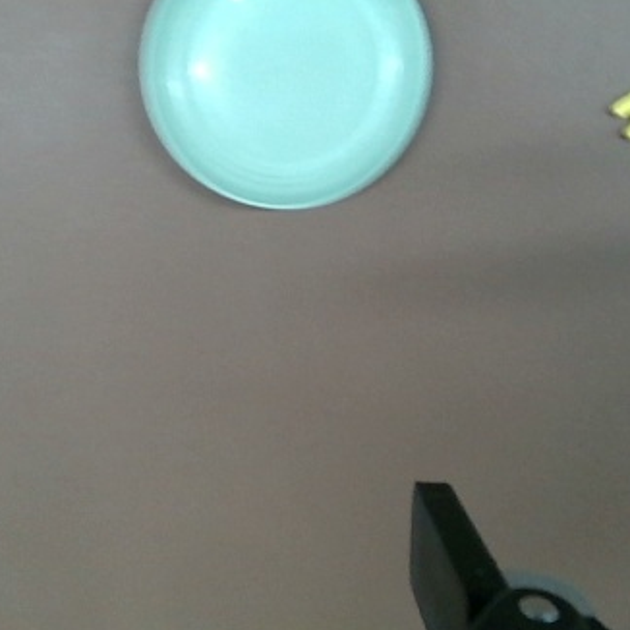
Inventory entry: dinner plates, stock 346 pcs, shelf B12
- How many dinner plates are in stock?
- 346 pcs
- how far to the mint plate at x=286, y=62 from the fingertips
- 43.0 cm.
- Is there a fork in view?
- No, there's no fork.
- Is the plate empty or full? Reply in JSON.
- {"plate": "empty"}
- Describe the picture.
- A shiny mint-coloured plate sits on a plain grey-brown surface, with part of a black gripper at the bottom right and a bit of something yellow at the right edge.
